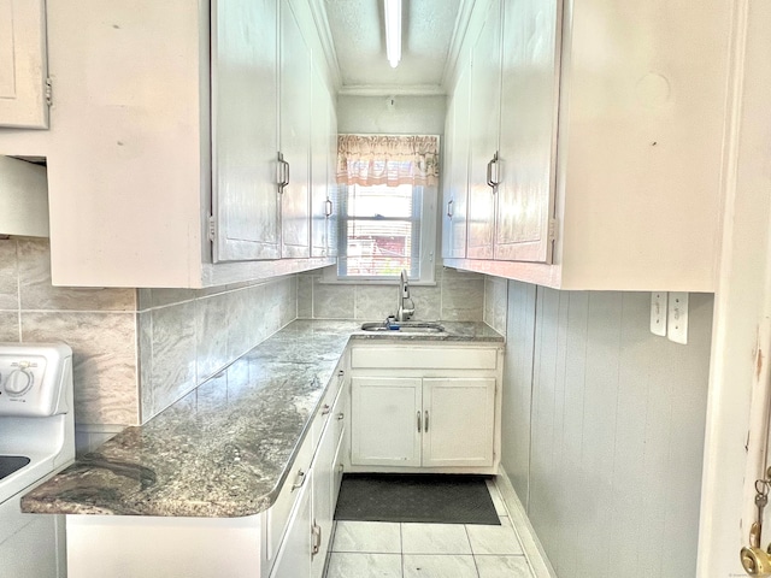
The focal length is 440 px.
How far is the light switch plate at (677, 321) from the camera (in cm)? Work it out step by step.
Endpoints: (678, 292), (677, 343)
True size ≈ 11.8 cm
Apparent size = √((678 − 677)² + (343 − 292)²) = 51 px
Depth = focal length × true size / apparent size = 440 × 11.8 / 51 = 101.8 cm
